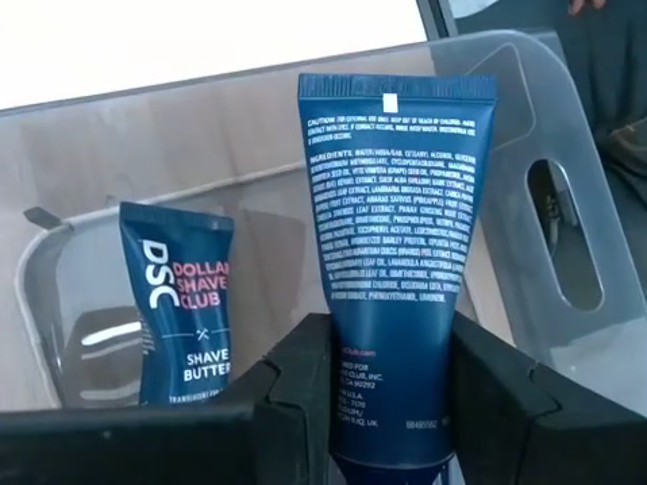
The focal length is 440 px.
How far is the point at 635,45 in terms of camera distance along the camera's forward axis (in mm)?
474

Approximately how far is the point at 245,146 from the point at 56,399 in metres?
0.121

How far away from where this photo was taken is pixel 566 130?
15.5 centimetres

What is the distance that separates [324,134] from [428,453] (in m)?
0.067

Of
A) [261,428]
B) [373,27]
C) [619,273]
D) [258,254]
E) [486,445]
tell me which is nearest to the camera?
[261,428]

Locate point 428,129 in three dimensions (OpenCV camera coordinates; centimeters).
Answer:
(2.2, -2.3, 8.9)

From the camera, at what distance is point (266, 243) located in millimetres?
188

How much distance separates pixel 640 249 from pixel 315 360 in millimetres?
539

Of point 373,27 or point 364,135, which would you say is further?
point 373,27

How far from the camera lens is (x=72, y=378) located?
165 millimetres

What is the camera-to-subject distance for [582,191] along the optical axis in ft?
0.504

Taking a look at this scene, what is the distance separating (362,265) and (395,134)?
0.090 ft

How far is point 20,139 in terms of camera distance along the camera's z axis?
170mm

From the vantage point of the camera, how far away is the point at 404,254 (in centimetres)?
8.6

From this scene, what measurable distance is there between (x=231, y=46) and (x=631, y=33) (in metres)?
0.503

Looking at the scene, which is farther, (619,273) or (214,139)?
(214,139)

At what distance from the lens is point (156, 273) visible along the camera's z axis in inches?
5.66

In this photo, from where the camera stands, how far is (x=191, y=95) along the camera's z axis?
18.9cm

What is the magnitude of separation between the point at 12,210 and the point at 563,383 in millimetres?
186

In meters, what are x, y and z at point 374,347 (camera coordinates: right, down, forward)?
(0.010, 0.020, 0.084)

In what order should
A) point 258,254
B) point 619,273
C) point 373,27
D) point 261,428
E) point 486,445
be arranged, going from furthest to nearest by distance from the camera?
1. point 373,27
2. point 258,254
3. point 619,273
4. point 486,445
5. point 261,428

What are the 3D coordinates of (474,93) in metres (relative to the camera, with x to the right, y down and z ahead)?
(0.032, -0.031, 0.090)

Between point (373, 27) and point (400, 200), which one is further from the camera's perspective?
point (373, 27)
